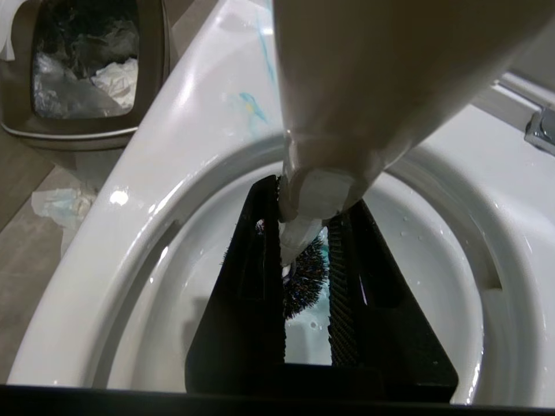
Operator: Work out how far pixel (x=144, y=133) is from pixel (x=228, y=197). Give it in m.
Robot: approx. 0.095 metres
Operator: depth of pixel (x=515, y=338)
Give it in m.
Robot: approx. 0.280 metres
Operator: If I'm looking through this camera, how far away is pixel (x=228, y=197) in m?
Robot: approx. 0.332 metres
